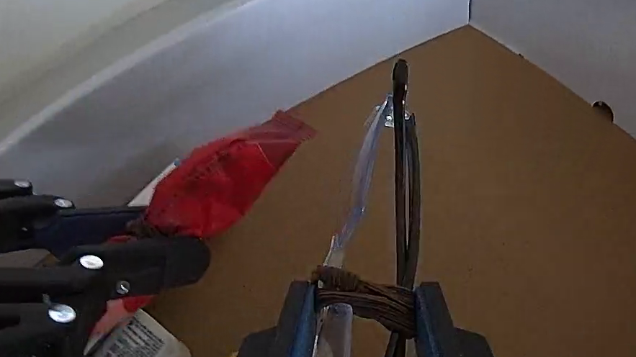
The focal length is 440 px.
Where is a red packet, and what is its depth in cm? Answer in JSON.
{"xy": [217, 185], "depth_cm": 15.5}
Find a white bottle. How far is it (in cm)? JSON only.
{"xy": [137, 351], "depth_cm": 19.4}
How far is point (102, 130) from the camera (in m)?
0.235
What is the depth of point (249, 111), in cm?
29.3
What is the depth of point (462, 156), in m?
0.264
